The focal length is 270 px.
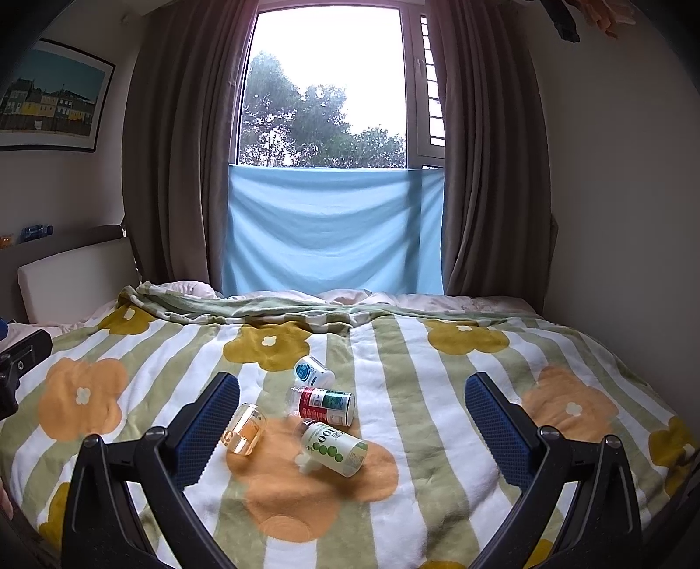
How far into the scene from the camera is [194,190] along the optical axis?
90.5cm

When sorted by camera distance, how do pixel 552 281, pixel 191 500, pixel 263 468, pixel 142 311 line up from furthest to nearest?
pixel 552 281
pixel 142 311
pixel 263 468
pixel 191 500

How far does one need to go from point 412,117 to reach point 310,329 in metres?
1.097

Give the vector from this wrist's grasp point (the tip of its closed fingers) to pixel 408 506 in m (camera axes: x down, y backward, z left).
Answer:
(0.247, -0.154, -0.078)

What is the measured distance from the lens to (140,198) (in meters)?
0.903

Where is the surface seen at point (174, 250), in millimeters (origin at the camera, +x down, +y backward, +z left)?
(-212, -967, 756)

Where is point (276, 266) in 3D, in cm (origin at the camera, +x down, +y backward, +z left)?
(-15.7, -124.3, 35.1)

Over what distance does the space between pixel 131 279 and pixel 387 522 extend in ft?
4.312

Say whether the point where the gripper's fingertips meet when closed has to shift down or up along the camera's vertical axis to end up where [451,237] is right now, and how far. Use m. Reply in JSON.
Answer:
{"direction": "up", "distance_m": 0.306}

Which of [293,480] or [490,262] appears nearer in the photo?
[293,480]

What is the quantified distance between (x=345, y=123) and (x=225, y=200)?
0.668 meters

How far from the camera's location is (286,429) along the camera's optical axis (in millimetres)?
437

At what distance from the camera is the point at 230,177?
1.089m

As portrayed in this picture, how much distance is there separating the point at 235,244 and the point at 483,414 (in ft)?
4.272

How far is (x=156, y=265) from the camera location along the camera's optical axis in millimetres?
1030

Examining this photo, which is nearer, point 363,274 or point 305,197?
point 305,197

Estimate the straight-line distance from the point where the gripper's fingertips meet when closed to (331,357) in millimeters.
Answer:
541

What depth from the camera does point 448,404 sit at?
497 mm

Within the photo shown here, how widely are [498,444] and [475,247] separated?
1.130m

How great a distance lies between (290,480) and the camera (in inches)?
13.00

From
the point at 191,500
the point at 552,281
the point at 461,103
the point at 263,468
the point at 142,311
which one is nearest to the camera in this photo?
the point at 191,500

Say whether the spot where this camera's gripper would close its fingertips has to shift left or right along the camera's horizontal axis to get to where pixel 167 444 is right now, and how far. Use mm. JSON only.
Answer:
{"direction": "left", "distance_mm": 59}

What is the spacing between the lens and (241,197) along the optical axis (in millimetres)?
1130

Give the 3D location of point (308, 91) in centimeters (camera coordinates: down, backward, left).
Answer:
(-102.4, -102.6, 20.9)

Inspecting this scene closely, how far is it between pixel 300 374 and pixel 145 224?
1.063 m

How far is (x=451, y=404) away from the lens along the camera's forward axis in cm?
49.7

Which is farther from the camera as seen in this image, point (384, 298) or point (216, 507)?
point (384, 298)
